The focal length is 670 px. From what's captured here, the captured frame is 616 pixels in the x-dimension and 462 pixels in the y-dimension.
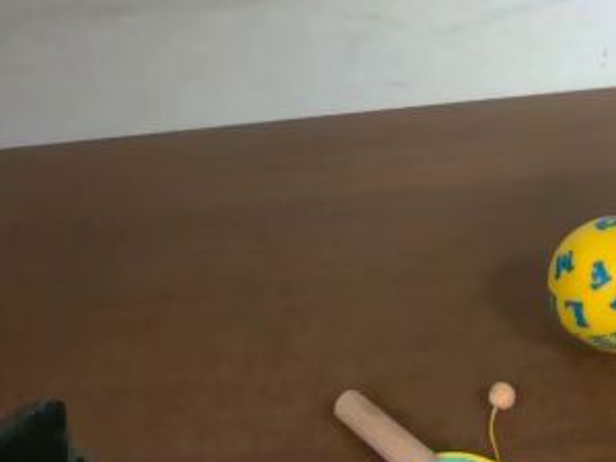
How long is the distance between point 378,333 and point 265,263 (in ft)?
0.362

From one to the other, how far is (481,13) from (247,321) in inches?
13.99

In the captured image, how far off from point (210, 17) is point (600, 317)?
1.494 ft

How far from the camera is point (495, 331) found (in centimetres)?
35.6

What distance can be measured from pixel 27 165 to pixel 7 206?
80mm

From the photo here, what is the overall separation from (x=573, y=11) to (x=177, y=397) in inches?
18.06

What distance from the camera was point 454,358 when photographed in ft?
1.140

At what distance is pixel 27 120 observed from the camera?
70.5 cm

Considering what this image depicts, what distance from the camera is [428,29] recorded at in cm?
59.2

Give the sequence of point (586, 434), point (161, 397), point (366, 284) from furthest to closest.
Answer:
point (366, 284), point (161, 397), point (586, 434)

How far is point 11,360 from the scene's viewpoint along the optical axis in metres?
0.426

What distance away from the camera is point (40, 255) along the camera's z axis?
52.6 cm

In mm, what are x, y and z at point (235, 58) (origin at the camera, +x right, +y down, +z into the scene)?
(-66, -163, 635)

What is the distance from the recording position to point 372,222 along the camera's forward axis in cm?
47.4

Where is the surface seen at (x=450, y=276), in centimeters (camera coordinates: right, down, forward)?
(8.9, 2.8, 40.4)

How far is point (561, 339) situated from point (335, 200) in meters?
0.218

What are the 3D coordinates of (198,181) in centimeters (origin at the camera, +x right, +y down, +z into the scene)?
(-9.0, -4.2, 58.0)

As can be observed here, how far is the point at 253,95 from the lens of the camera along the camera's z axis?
652 millimetres

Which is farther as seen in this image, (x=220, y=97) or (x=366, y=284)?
(x=220, y=97)

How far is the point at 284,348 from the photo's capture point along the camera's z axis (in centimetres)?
38.3

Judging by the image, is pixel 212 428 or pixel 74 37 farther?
pixel 74 37

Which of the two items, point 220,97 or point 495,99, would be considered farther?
point 220,97

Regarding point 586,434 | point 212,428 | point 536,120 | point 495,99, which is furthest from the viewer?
point 495,99
